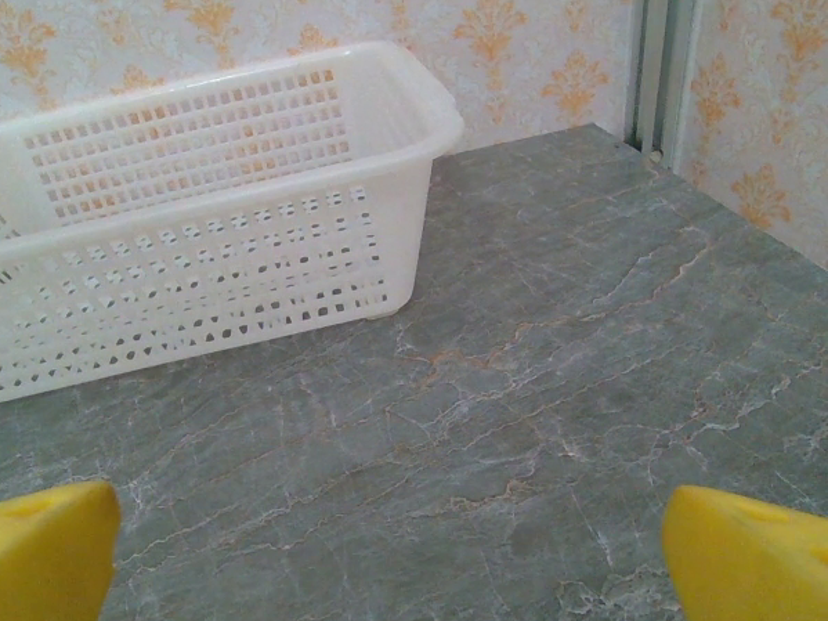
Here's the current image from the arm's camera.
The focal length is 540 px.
am i left of the white basket at (237, 208)
Return a boolean.
False
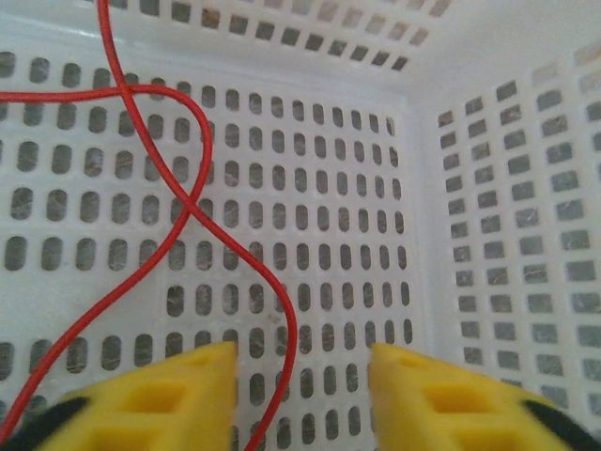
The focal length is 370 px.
am i left of the white basket at (408, 145)
Return a boolean.
True
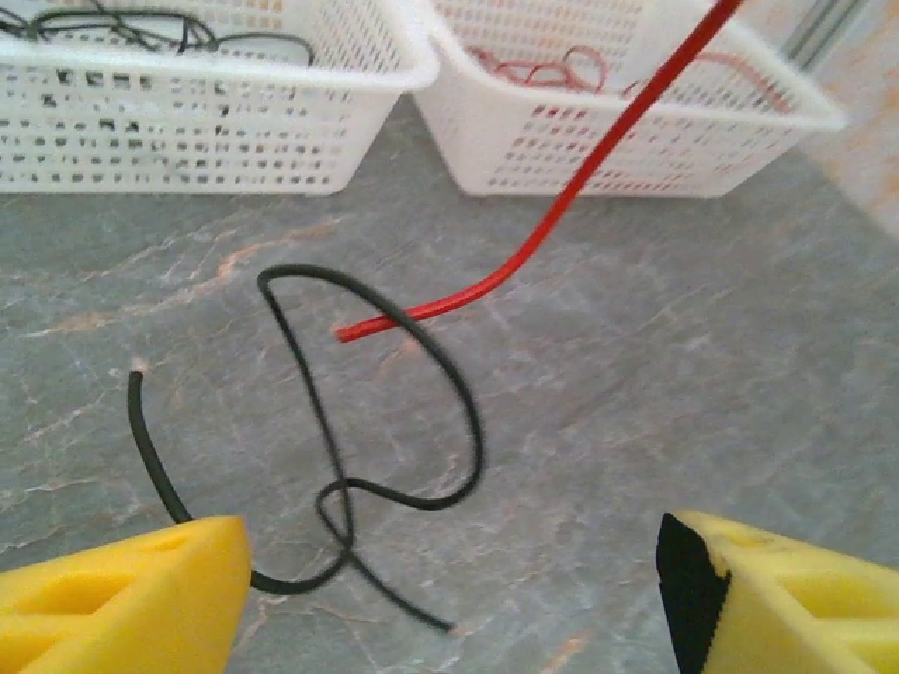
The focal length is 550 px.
am i left of the white basket at (99, 118)
Return a boolean.
False
